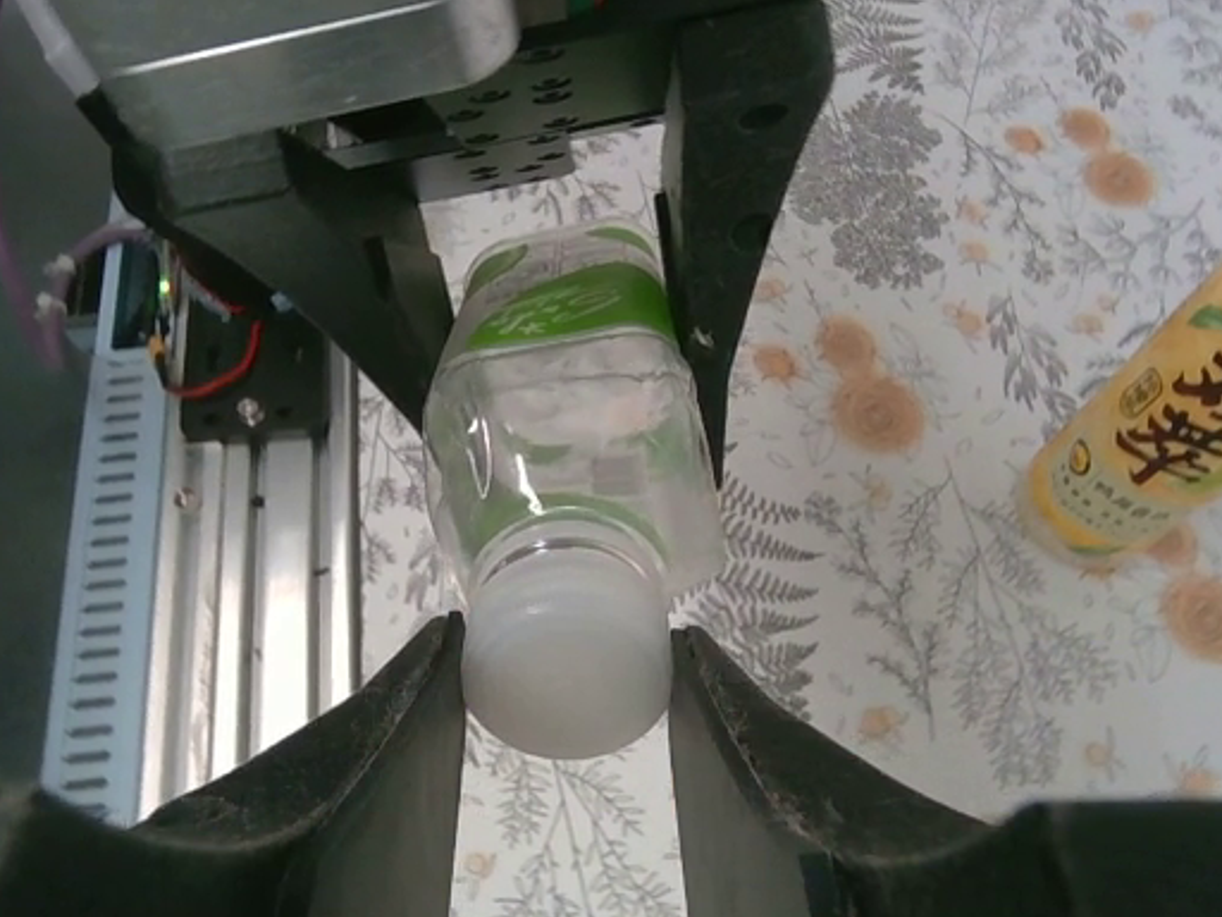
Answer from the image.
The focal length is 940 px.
Q: I need the image direction: is the bottle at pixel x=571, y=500 up or down from the white cap at pixel x=566, y=638 in this shot?
A: Up.
Q: Is the width of the bottle over 10 centimeters?
A: No.
